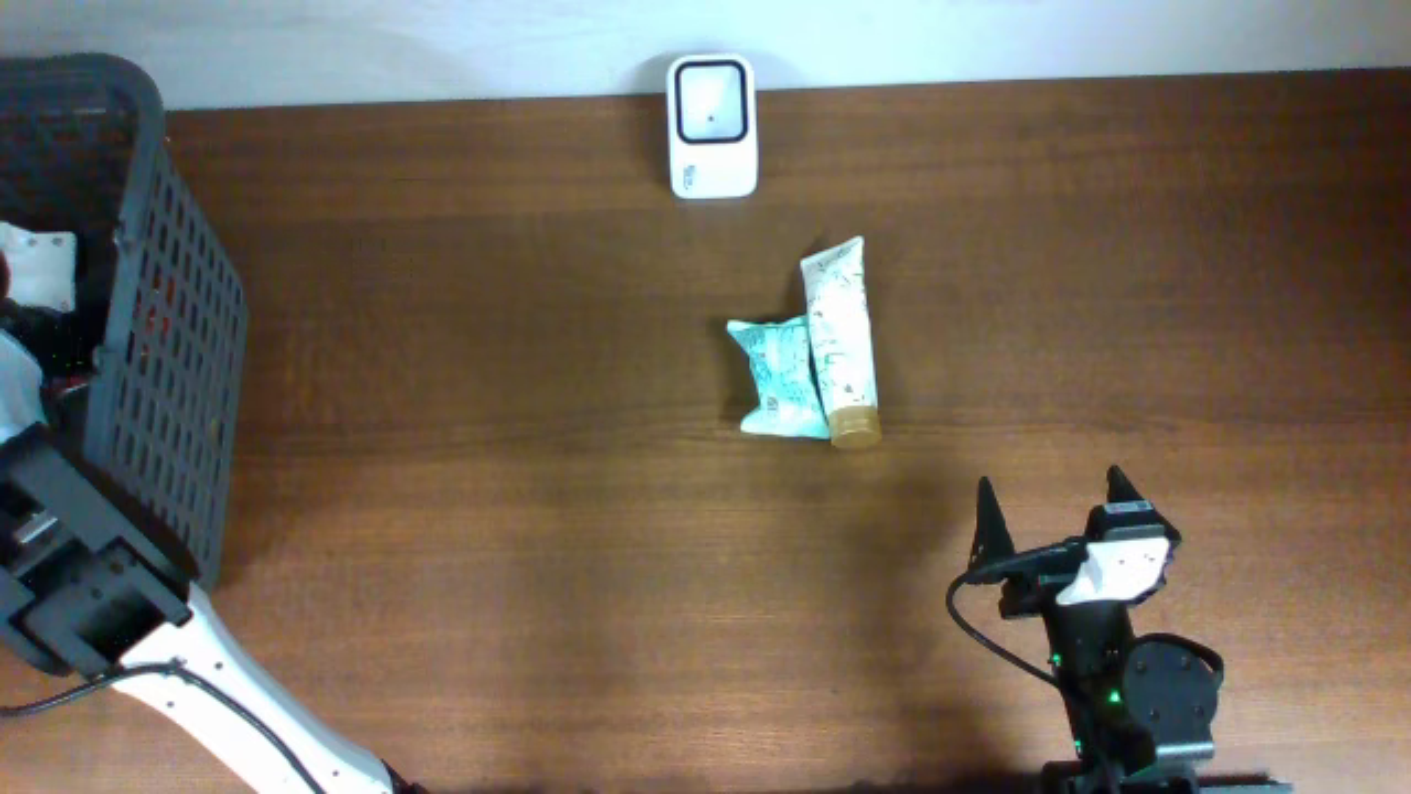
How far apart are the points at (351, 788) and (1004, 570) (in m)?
0.467
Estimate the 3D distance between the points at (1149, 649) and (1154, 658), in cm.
0.6
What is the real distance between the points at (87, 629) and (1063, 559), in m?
0.617
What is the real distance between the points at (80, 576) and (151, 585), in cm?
3.6
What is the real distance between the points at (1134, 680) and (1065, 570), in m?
0.112
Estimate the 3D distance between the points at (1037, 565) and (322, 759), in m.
0.495
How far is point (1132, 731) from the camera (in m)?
0.614
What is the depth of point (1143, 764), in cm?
60.0
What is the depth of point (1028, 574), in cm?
69.8
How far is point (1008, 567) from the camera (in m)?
0.710
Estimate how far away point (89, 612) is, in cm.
57.1
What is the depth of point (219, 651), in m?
0.613
